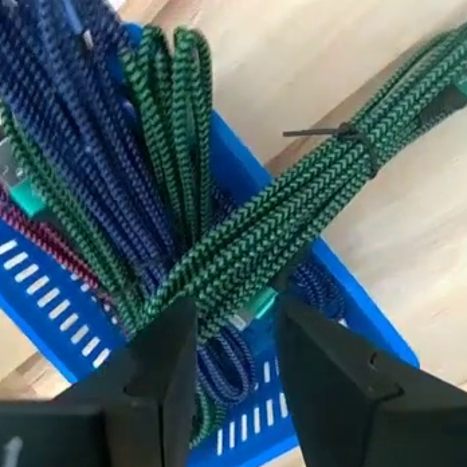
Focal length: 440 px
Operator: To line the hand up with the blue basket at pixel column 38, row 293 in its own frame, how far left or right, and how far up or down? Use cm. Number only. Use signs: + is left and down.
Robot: 8.0, 3.0
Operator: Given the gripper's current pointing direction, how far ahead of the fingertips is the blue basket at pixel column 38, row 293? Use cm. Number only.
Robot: 7.3
